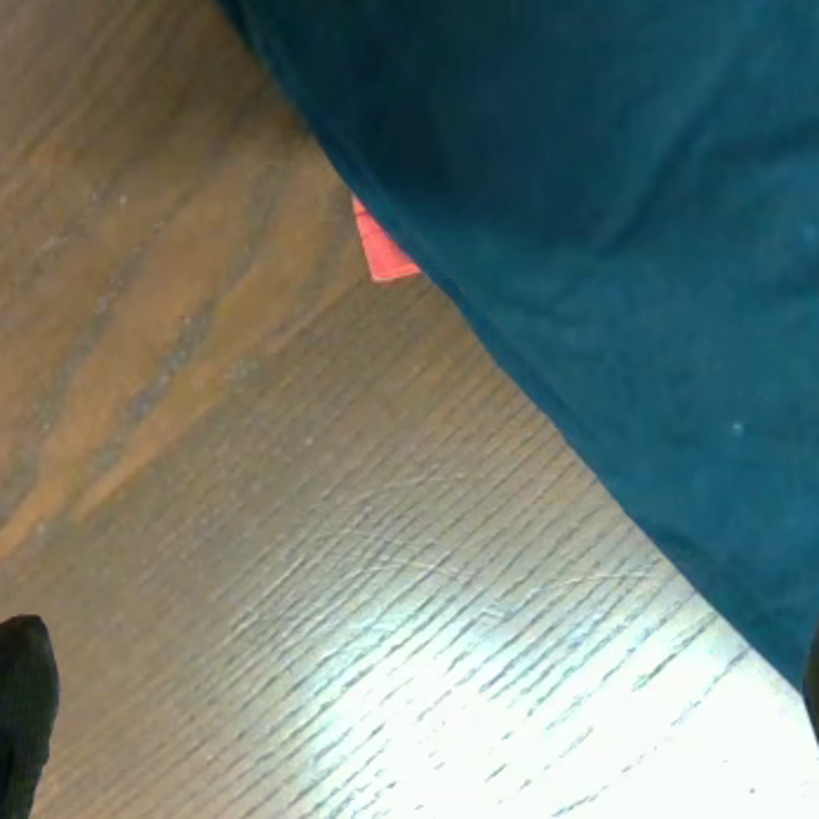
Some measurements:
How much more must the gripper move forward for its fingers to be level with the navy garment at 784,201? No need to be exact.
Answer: about 13 centimetres
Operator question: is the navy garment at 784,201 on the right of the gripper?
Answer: yes
